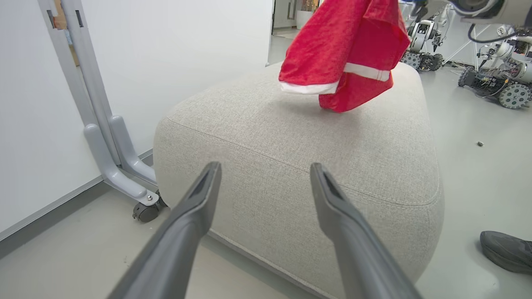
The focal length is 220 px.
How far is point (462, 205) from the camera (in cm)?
78.0
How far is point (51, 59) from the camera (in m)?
0.462
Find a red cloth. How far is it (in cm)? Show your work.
Pixel: (348, 46)
Opposite edges: (301, 29), (393, 67)
Apparent size = √((393 − 301)² + (67 − 29)²) = 100 px
Physical size ≈ 15.3 cm
Depth = focal length × physical size ÷ apparent size = 220 × 15.3 ÷ 100 = 33.7 cm
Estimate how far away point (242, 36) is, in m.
1.041
